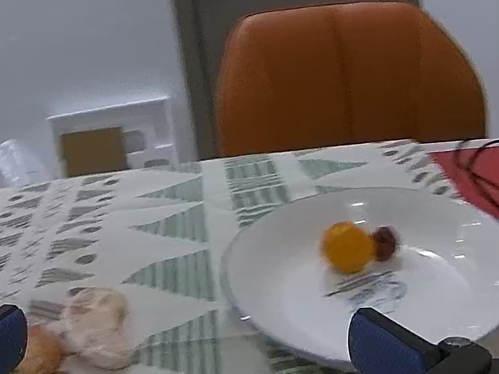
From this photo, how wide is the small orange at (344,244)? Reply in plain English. Somewhere near 3.8 cm.
